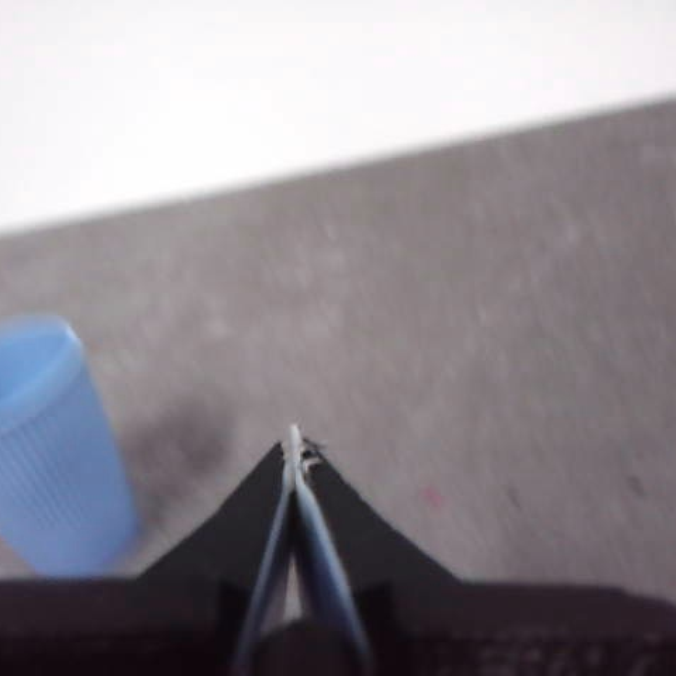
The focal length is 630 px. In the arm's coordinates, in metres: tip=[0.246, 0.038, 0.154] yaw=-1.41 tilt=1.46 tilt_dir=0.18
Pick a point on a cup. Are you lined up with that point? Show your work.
Cup: at (24, 452)
Where the gripper would land if it went straight down: below the picture
Error right in the picture ≈ -0.124 m
Error up in the picture ≈ 0.104 m
Picture right, in the arm's axes = (cos(yaw), sin(yaw)) = (cos(-1.41), sin(-1.41)) = (0.160, -0.987)
Picture up, in the arm's axes = (-sin(yaw), cos(yaw)) = (0.987, 0.160)
Move = error right × picture right + error up × picture up = -0.124 × (0.160, -0.987) + 0.104 × (0.987, 0.160) = (0.083, 0.139) m
New position = tip + move = (0.246, 0.038) + (0.083, 0.139) = (0.329, 0.177) m
Length of the move = √(0.083² + 0.139²) = 0.162 m
Lined up (within 0.02 m)? 0.162 ≥ 0.02, so no
